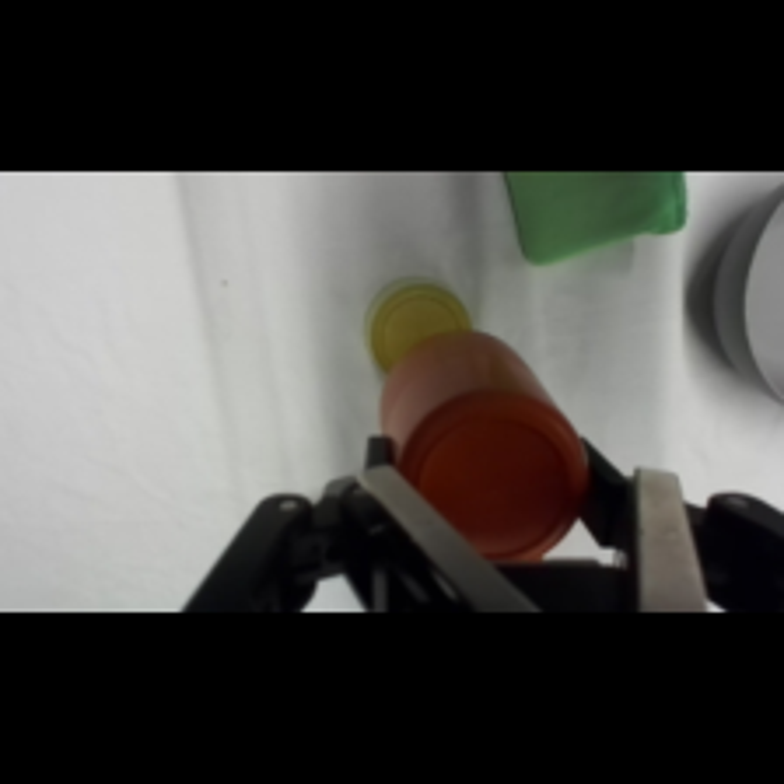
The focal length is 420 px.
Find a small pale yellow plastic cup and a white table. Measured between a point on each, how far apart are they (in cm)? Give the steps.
Small pale yellow plastic cup: at (418, 320), depth ≈ 22.6 cm
White table: at (159, 386), depth ≈ 32.6 cm
Difference in the image plane ≈ 19.6 cm
Depth difference = 32.6 − 22.6 = 10.0 cm
Distance = √(difference in the image plane² + depth difference²) = √(19.6² + 10.0²) = 22.0 cm
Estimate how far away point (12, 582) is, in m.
0.357
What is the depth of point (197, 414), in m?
0.329
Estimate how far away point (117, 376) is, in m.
0.325
